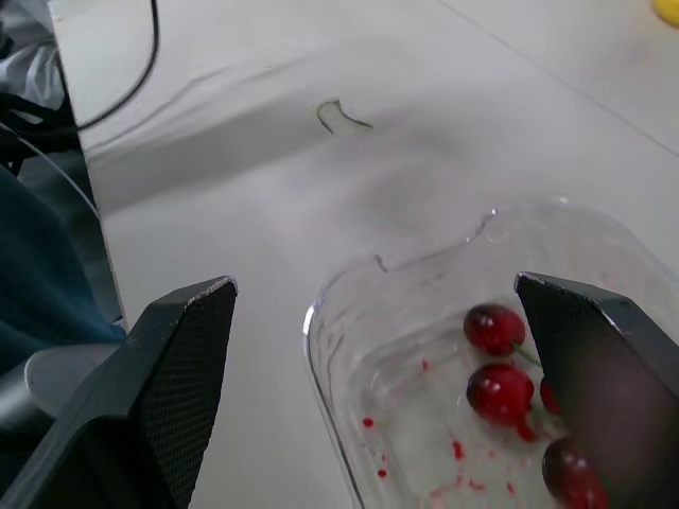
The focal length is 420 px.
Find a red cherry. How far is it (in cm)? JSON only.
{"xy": [493, 328], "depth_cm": 21.0}
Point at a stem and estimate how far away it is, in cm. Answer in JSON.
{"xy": [520, 349], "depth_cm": 21.3}
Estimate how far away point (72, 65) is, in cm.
43.4
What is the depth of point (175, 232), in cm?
30.0
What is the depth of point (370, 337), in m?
0.240
